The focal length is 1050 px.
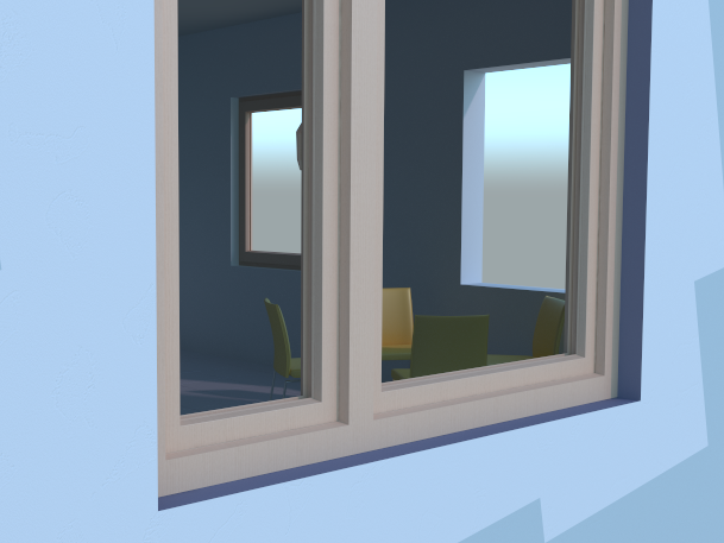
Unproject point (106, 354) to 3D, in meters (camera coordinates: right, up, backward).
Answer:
(-0.40, -0.13, -1.62)

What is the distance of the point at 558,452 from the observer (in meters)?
2.50

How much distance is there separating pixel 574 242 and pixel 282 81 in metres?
4.99

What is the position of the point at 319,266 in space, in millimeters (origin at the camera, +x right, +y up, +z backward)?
(-85, 9, -2068)

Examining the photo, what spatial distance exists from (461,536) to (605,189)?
98cm

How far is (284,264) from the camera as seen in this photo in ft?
24.9

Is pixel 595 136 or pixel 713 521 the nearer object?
pixel 595 136

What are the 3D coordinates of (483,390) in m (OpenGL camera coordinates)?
(0.28, -0.27, -2.44)

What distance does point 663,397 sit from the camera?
111 inches

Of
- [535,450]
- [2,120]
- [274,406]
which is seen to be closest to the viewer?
[2,120]

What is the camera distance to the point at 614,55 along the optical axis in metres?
2.69

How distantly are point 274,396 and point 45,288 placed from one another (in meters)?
5.02

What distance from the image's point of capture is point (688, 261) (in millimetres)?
2881

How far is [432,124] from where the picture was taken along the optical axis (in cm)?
648

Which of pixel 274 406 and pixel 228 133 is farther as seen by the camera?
pixel 228 133

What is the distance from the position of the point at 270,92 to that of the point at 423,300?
2.03 metres

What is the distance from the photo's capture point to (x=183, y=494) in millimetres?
1807

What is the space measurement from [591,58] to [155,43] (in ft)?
4.33

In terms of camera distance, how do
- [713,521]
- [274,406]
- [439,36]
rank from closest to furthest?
[274,406] < [713,521] < [439,36]

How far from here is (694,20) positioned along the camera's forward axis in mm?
2828

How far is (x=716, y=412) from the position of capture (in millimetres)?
3036

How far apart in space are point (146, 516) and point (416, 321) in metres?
3.18

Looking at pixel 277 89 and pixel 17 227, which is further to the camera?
pixel 277 89
